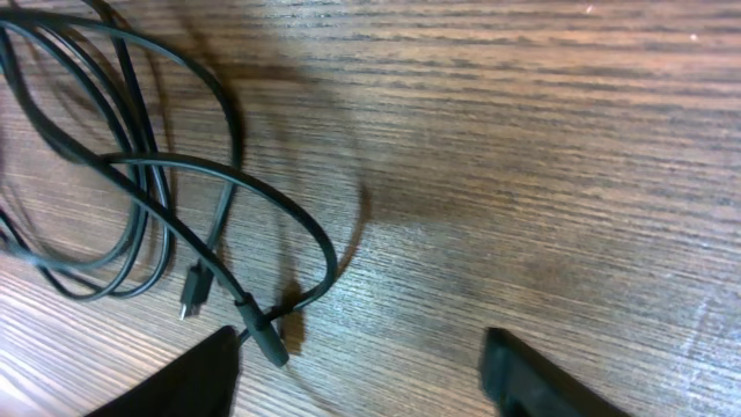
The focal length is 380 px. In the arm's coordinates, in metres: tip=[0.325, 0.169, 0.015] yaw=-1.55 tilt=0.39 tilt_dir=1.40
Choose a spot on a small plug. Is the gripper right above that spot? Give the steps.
Small plug: at (199, 278)
Where the gripper would land: (400, 289)
Offset right in the image: about -0.086 m
Offset up in the image: about -0.016 m, ignoring height (the point only appears above the landing spot because of the viewpoint)
Image right, in the arm's axes = (cos(yaw), sin(yaw)) = (cos(-1.55), sin(-1.55)) = (0.021, -1.000)
Image up, in the arm's axes = (-sin(yaw), cos(yaw)) = (1.000, 0.021)
Move = offset right * image right + offset up * image up = -0.086 * (0.021, -1.000) + (-0.016) * (1.000, 0.021) = (-0.018, 0.086) m
Goal = tip + move = (0.325, 0.169) + (-0.018, 0.086) = (0.307, 0.255) m
Distance to move = sqrt((-0.018)^2 + 0.086^2) = 0.088 m
Lined up (within 0.02 m)? 0.088 >= 0.02, so no
